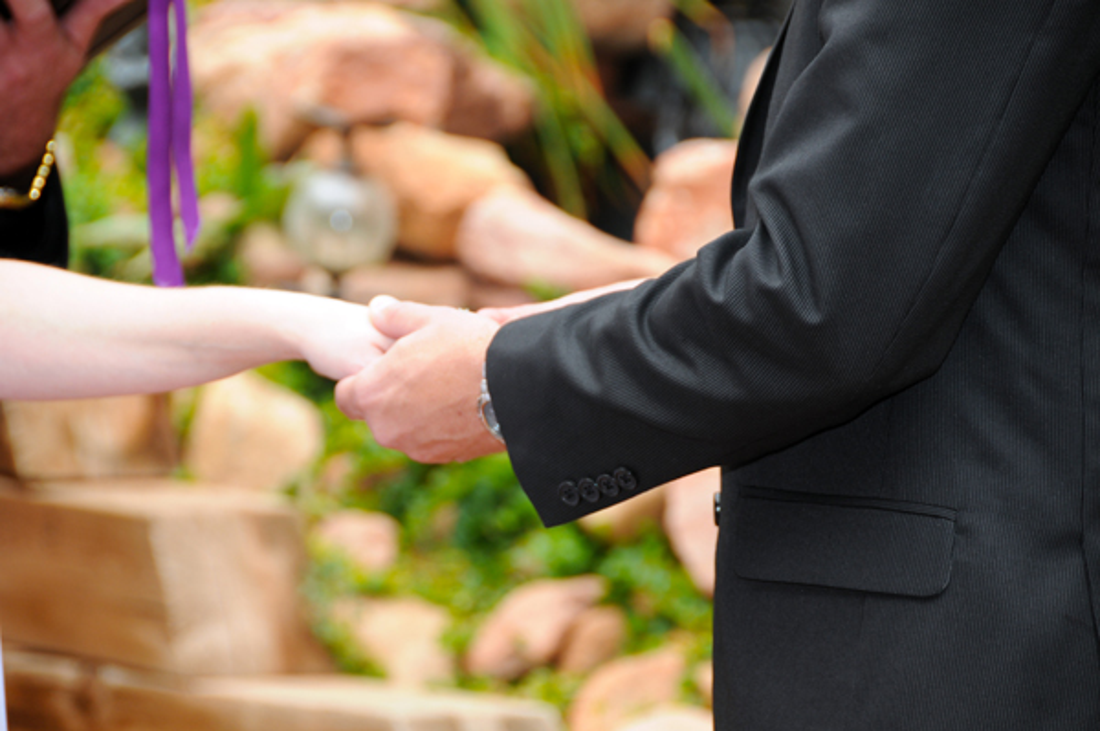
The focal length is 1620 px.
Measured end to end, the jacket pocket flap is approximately 0.14 m.
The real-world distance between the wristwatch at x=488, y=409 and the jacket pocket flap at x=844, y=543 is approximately 0.25 m.
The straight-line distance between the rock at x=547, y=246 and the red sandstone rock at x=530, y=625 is 0.93 m.
